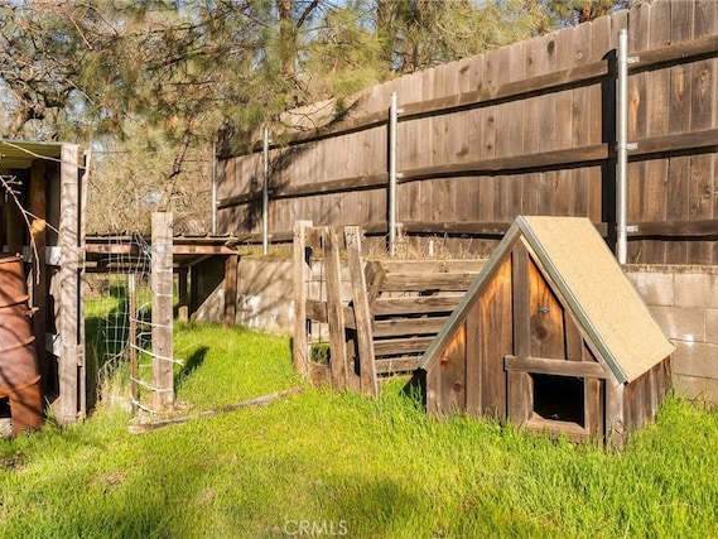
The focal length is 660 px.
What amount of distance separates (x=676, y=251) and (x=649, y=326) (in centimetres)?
96

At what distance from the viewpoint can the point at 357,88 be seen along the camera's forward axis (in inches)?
364

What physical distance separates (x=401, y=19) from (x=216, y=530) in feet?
35.4

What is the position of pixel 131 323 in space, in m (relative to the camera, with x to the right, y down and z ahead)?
(-1.93, 0.46, 5.62)

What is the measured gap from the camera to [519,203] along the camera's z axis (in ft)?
23.3

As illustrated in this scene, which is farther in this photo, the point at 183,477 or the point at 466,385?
the point at 466,385

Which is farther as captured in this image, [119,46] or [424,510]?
[119,46]

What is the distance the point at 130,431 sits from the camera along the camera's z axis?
5.17 meters

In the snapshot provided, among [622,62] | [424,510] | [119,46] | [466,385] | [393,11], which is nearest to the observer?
[424,510]

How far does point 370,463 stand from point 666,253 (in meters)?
3.35

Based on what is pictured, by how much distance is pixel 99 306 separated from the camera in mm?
14323

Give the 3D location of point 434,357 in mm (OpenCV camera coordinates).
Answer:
(590, 689, 5169)

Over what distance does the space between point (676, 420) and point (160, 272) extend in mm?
4305

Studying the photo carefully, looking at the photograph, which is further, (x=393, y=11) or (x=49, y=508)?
(x=393, y=11)

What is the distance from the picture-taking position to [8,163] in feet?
20.5

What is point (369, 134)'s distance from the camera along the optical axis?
9.27m

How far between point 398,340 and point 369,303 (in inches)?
21.8

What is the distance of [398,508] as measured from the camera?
3649 mm

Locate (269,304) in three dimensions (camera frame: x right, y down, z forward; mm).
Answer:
(-1353, 534, 10007)

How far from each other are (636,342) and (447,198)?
368 centimetres

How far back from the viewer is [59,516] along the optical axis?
11.8 ft

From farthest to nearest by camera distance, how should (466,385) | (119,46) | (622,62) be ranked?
(119,46) → (622,62) → (466,385)

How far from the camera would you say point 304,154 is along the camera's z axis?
416 inches
